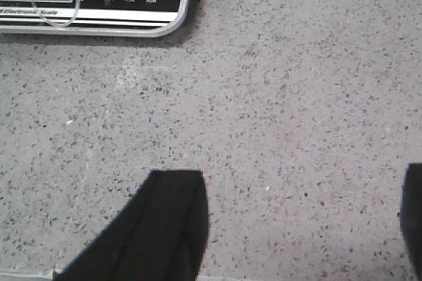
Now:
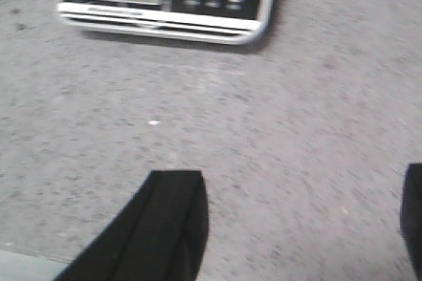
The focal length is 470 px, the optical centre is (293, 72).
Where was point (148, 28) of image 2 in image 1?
[62, 26]
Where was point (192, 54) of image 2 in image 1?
[111, 50]
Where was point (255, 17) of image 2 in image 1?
[174, 9]
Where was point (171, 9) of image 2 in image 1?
[86, 5]
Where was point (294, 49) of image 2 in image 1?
[216, 39]
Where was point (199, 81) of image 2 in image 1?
[118, 77]
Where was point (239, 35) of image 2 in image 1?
[157, 28]
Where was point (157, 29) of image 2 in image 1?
[71, 26]
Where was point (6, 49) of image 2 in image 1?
out of view
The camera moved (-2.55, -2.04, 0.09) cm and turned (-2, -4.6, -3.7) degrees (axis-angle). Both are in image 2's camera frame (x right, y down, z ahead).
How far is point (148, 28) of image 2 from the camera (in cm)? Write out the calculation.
Same point in image 1: (62, 26)
Lens distortion: small
Corrected for the turn = (62, 26) rotated by (2, 4.6, 3.7) degrees = (110, -2)
Shift in x = 110 - 148 = -38 px
Pixels from centre = 110 - 293 = -183 px
Depth = (focal length * move right - pixels from centre * move ahead) / shift = (470 * (-2.55) - (-183) * 0.09) / (-38) = (-1198.5 - (-16.47)) / (-38) = -1182.03 / (-38) = 31.1 cm
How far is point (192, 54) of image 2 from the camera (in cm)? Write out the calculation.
Same point in image 1: (111, 50)
Lens distortion: small
Corrected for the turn = (111, 50) rotated by (2, 4.6, 3.7) degrees = (155, 24)
Shift in x = 155 - 192 = -37 px
Pixels from centre = 155 - 293 = -138 px
Depth = (focal length * move right - pixels from centre * move ahead) / shift = (470 * (-2.55) - (-138) * 0.09) / (-37) = (-1198.5 - (-12.42)) / (-37) = -1186.08 / (-37) = 32.1 cm
